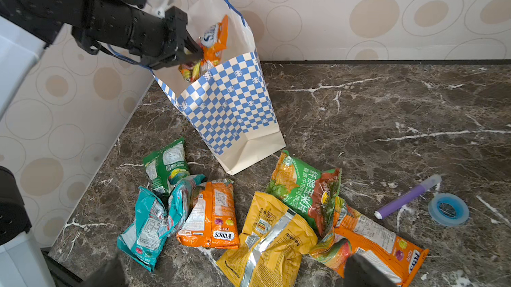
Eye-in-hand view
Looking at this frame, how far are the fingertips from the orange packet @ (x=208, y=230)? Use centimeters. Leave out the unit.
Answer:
39.7
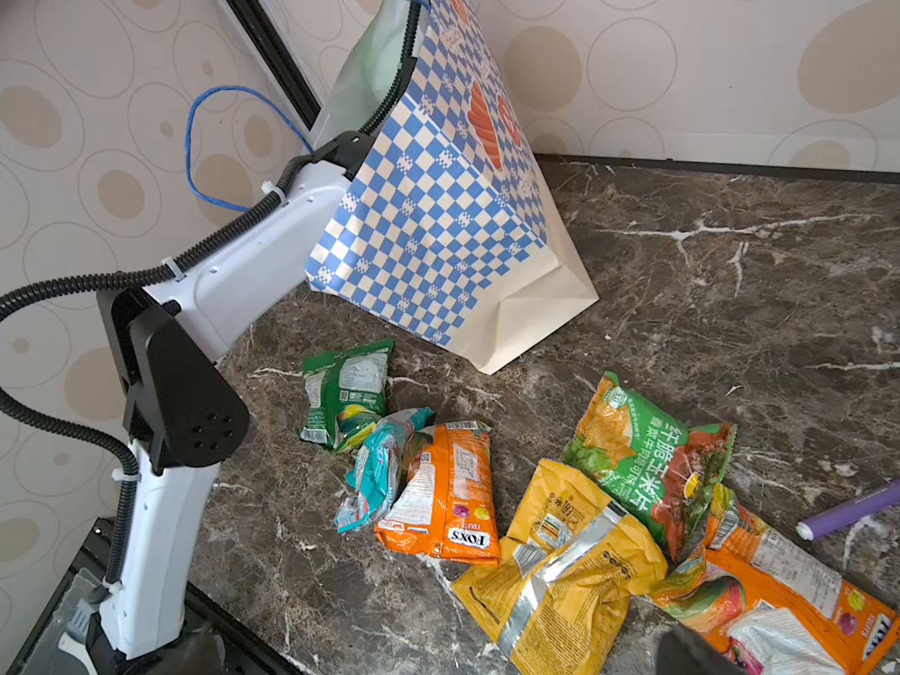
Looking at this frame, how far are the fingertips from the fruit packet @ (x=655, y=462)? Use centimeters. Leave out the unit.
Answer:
38.2
